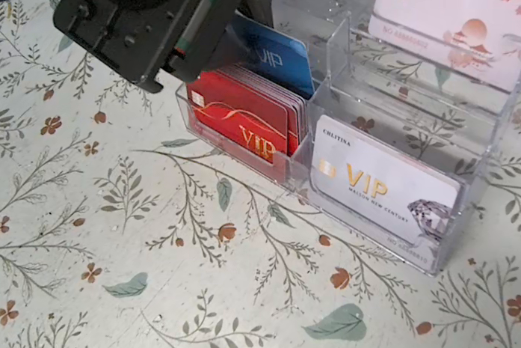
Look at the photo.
If the white VIP card at (370, 177) slides right in the image, does the sideways gap between it and the blue credit card at (276, 58) get smaller?
A. no B. yes
Answer:
A.
To move the blue credit card at (276, 58) onto the spot of the white VIP card at (370, 177) by the shortest path, which way does it go in the image, left or right?
A. right B. left
Answer:
A.
If y coordinates were measured upward from the bottom edge of the photo, which of the white VIP card at (370, 177) or the blue credit card at (276, 58) would have the smaller y?
A. the white VIP card B. the blue credit card
Answer:
A.
In a Cartesian frame with y pointing up over the image, would subtracting the y of the white VIP card at (370, 177) from the y of the red card at (235, 111) give a positive or negative number?
A. positive B. negative
Answer:
A.
